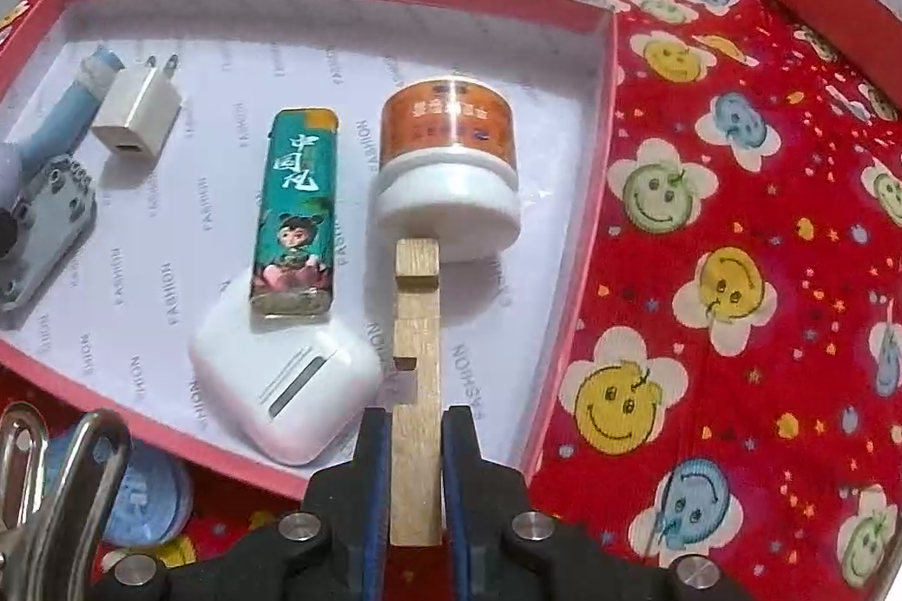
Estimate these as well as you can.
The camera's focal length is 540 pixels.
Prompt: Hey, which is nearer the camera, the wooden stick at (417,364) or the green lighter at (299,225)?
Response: the wooden stick

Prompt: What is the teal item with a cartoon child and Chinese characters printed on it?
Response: A lighter

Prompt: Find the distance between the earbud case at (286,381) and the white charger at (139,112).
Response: 12.1 cm

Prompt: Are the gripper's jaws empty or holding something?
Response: Holding a wooden piece

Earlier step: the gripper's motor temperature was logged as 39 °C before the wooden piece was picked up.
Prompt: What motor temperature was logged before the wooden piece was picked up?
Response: The motor temperature was logged as 39 °C.

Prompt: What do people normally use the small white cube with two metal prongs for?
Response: Charging devices from a wall socket

